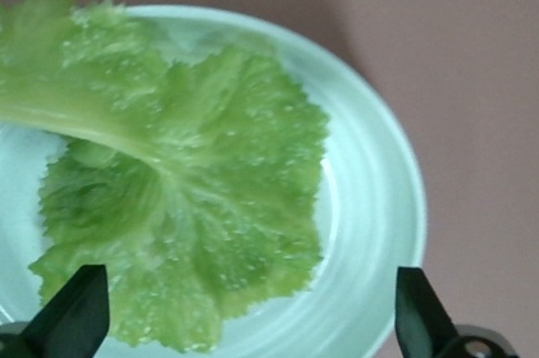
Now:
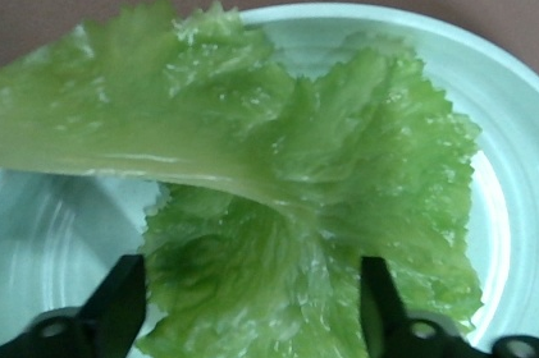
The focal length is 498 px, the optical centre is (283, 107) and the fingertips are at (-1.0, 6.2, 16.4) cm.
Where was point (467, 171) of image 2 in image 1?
[319, 152]
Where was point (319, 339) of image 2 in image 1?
[184, 274]
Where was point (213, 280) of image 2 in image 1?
[99, 220]
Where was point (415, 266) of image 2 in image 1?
[265, 222]
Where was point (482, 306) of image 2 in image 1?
[321, 259]
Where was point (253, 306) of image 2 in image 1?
[125, 240]
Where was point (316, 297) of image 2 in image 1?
[183, 240]
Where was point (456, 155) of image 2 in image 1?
[310, 137]
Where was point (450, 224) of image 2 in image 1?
[301, 192]
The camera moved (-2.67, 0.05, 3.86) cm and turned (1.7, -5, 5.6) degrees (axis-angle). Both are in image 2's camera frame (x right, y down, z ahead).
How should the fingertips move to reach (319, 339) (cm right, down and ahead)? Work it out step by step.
Match in image 1: (184, 274)
Lens distortion: small
Corrected for the turn = (184, 274) rotated by (-1.7, 5, -5.6) degrees = (245, 295)
Shift in x = 245 − 319 = -74 px
Pixels from centre = 245 − 283 = -38 px
Depth = (focal length × move right − pixels from centre × move ahead) ÷ shift = (498 × (-2.67) − (-38) × 3.86) ÷ (-74) = (-1329.66 − (-146.68)) ÷ (-74) = -1182.98 ÷ (-74) = 16.0 cm
Right of the camera = (x − centre x) × depth ÷ focal length = (319 − 283) × 16.0 ÷ 498 = 1.2 cm
Down from the camera = (y − centre y) × depth ÷ focal length = (339 − 107) × 16.0 ÷ 498 = 7.5 cm
From the fingertips = (right, down, depth) − fingertips = (1.2, 7.5, 16.0) − (-1.0, 6.2, 16.4) = (2.2, 1.3, -0.4) cm
Would closing now pinch that exact spot? maybe
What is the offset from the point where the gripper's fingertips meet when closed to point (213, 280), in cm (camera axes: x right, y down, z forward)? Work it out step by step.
Match in image 1: (99, 220)
Lens distortion: small
Corrected for the turn = (99, 220) rotated by (-1.7, 5, -5.6) degrees = (158, 247)
Shift in x = 158 − 213 = -55 px
Pixels from centre = 158 − 283 = -125 px
Depth = (focal length × move right − pixels from centre × move ahead) ÷ shift = (498 × (-2.67) − (-125) × 3.86) ÷ (-55) = (-1329.66 − (-482.5)) ÷ (-55) = -847.16 ÷ (-55) = 15.4 cm
Right of the camera = (x − centre x) × depth ÷ focal length = (213 − 283) × 15.4 ÷ 498 = -2.2 cm
Down from the camera = (y − centre y) × depth ÷ focal length = (280 − 107) × 15.4 ÷ 498 = 5.3 cm
From the fingertips = (right, down, depth) − fingertips = (-2.2, 5.3, 15.4) − (-1.0, 6.2, 16.4) = (-1.2, -0.9, -1.0) cm
Would closing now pinch that exact spot? yes
